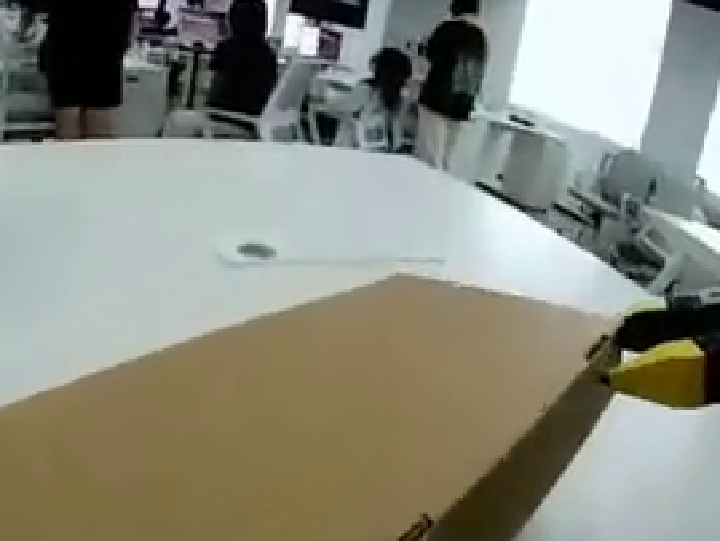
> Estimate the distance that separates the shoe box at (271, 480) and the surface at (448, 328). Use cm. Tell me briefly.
13.3 cm or so.
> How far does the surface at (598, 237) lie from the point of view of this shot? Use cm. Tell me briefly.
About 466.2 cm from the camera.
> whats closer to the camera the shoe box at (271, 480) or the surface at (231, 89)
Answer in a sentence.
The shoe box at (271, 480) is the nearer one.
